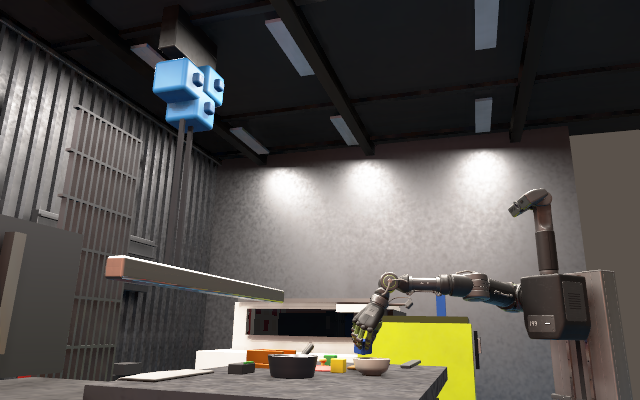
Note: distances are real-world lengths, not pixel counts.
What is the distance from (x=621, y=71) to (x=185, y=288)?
628.2 centimetres

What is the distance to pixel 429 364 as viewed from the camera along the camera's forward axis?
134.75 inches

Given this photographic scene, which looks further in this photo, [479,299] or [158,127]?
[158,127]

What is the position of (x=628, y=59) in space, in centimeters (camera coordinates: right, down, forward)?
(371.7, -169.3, 568.0)

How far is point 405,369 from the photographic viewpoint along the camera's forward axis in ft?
5.74

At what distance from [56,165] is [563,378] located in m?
5.72

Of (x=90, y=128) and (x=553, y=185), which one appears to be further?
(x=553, y=185)

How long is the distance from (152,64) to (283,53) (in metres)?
1.61

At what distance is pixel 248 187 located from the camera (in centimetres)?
901.4

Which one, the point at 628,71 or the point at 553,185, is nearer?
the point at 628,71

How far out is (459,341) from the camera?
340.2 cm

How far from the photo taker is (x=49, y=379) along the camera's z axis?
1549mm

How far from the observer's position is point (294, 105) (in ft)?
23.07

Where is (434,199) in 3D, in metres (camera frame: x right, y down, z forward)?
(1.910, -0.008, 7.864)

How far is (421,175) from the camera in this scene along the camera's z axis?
8038mm

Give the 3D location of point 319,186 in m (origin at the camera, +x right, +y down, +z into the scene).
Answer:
(-0.009, -0.245, 8.566)

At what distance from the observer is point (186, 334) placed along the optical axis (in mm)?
7895

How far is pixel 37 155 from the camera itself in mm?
5425

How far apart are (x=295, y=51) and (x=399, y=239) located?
3761 mm

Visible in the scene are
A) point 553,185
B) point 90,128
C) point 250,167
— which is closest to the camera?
point 90,128

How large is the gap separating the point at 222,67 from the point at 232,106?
1101mm

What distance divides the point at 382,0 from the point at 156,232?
15.931ft

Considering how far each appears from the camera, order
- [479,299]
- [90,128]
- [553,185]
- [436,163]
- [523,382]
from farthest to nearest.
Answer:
[436,163], [553,185], [523,382], [90,128], [479,299]
